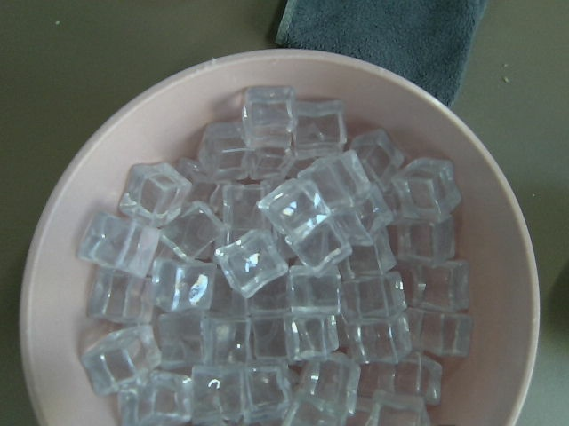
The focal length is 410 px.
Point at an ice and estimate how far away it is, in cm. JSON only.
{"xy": [121, 359], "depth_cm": 17.8}
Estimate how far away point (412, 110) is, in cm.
17.7
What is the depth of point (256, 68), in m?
0.166
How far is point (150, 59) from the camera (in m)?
0.252
